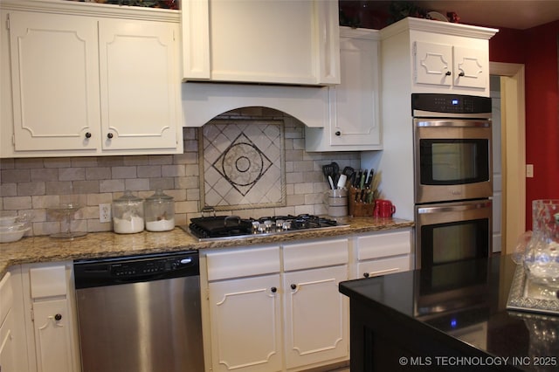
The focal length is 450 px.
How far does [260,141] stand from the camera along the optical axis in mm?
3178

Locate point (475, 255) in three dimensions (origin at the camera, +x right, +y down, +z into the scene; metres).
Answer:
(1.38, 0.49, 3.19)

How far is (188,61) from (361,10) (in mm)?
1583

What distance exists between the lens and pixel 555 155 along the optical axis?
3.99 m

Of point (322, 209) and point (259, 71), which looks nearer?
point (259, 71)

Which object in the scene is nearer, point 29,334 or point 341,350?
point 29,334

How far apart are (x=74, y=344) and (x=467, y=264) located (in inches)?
72.8

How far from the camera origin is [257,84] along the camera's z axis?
2826mm

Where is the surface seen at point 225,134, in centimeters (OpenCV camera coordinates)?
(-36, -35, 307)

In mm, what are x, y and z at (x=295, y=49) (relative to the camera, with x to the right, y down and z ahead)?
(100, -847, 2816)

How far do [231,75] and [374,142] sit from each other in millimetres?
1144

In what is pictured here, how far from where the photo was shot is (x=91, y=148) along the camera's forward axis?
8.21ft

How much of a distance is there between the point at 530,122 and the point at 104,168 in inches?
145

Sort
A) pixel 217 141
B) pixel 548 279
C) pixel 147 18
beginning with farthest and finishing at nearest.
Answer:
pixel 217 141, pixel 147 18, pixel 548 279

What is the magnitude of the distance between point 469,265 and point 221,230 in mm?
1308

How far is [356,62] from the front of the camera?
10.3 feet

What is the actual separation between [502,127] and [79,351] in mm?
4134

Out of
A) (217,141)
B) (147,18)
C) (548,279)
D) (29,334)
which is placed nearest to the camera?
(548,279)

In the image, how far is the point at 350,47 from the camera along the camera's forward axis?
3.10 meters

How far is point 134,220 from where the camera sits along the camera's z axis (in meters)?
2.70

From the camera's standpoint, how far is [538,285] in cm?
127

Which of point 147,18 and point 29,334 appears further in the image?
point 147,18

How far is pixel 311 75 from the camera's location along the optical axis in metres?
2.85
